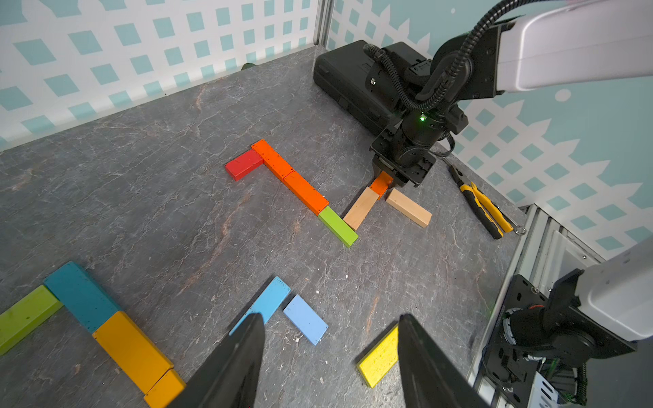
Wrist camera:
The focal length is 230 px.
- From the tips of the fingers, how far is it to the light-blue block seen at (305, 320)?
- ~24 cm
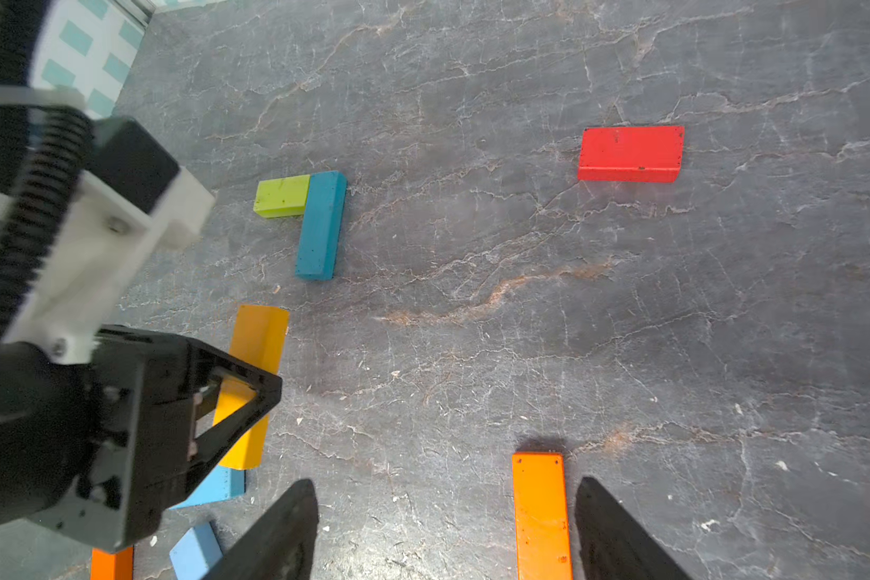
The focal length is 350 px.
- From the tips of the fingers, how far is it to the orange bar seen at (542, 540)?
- ~14 cm
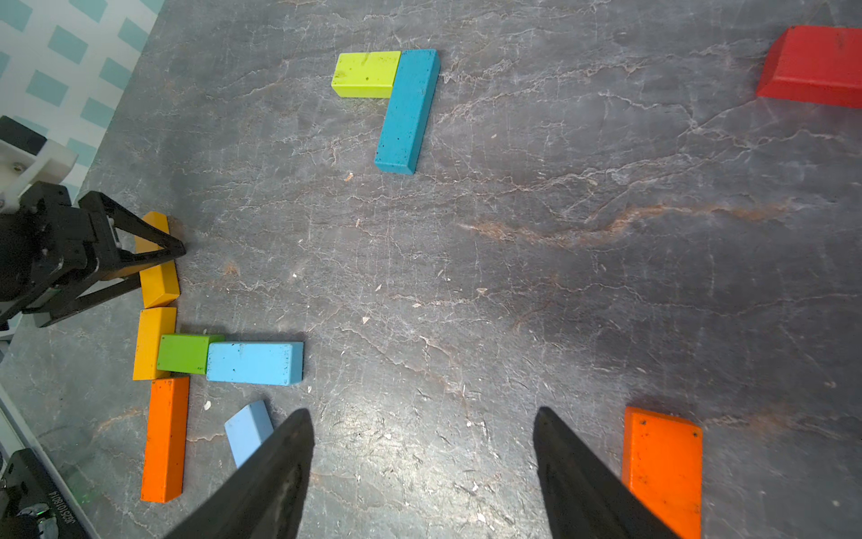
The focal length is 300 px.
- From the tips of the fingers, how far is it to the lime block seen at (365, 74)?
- ~25 cm
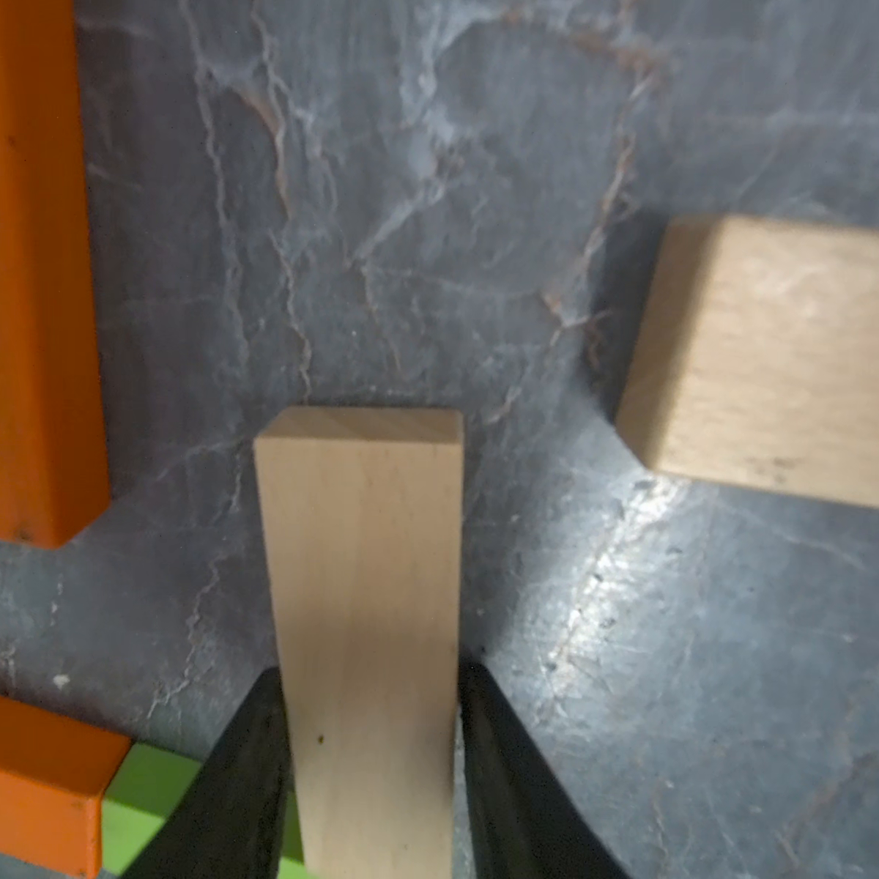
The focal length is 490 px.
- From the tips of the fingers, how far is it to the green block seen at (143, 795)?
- ~6 cm
